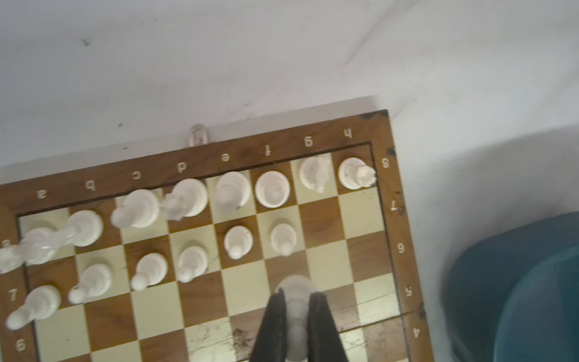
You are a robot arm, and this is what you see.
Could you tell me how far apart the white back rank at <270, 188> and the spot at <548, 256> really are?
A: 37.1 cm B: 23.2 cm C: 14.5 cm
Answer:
C
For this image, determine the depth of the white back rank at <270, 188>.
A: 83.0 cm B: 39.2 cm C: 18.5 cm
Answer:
C
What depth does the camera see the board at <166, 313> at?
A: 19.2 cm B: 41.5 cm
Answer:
A
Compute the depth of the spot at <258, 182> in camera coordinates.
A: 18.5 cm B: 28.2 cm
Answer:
A
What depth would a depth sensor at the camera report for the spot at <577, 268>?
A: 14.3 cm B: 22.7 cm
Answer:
B
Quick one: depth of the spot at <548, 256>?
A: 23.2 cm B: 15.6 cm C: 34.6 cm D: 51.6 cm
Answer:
B
